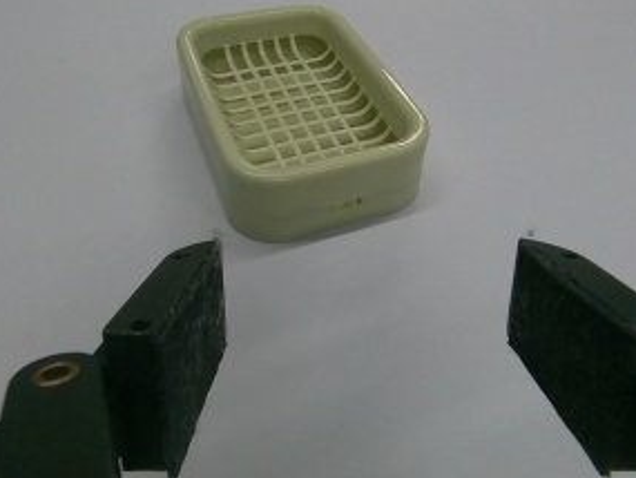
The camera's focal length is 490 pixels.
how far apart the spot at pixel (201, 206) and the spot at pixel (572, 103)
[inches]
8.1

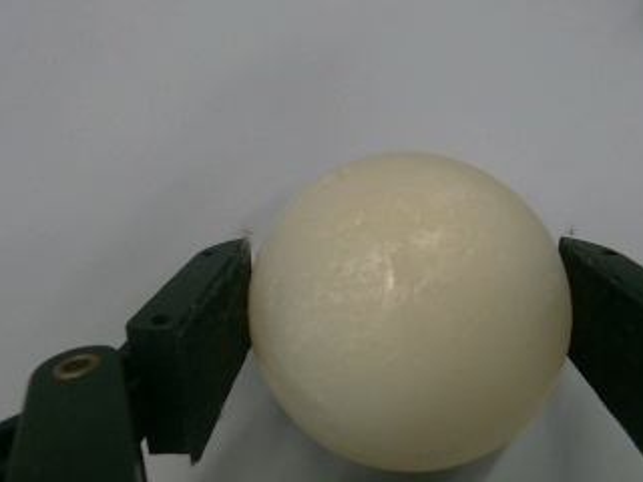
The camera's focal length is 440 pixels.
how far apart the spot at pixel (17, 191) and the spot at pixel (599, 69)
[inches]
7.7

